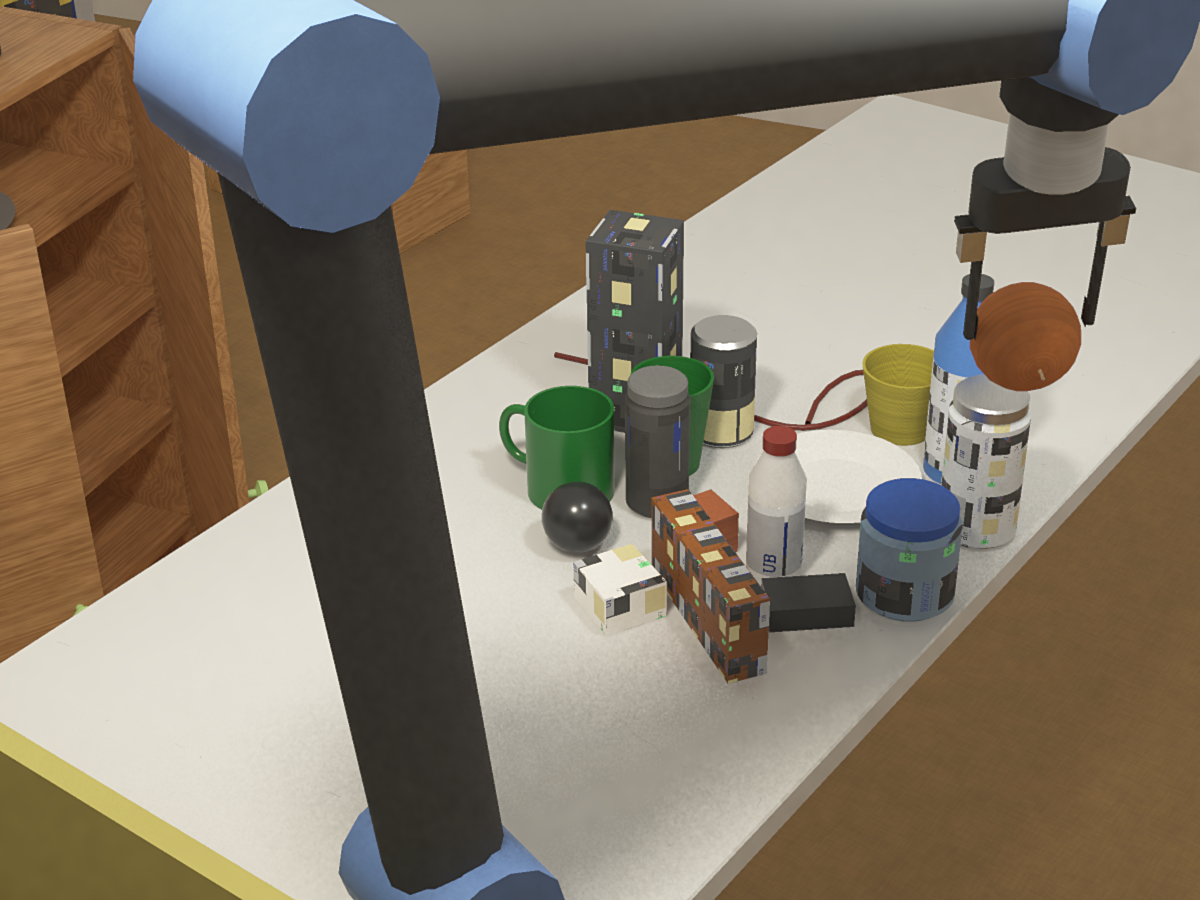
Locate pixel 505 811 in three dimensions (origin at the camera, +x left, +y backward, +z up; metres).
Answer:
(0.074, -1.515, -0.285)

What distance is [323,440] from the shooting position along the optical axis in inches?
41.19

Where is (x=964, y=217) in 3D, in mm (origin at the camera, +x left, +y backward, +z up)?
(-260, -1370, 166)

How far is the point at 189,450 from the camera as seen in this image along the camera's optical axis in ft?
8.79

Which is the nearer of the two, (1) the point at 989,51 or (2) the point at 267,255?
(2) the point at 267,255

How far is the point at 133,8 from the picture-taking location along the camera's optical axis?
5.04 m

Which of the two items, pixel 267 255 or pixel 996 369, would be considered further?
pixel 996 369

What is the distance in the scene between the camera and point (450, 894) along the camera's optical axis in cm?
125.4

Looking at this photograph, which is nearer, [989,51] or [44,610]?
[989,51]

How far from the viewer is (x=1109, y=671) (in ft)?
9.16

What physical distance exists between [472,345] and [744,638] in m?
2.05

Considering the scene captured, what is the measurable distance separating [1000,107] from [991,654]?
5.795 ft

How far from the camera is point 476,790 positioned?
1233 mm

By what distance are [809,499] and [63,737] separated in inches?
28.61

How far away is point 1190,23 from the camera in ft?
4.06

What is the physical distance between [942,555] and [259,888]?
69.3cm

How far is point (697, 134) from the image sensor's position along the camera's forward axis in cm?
440.1
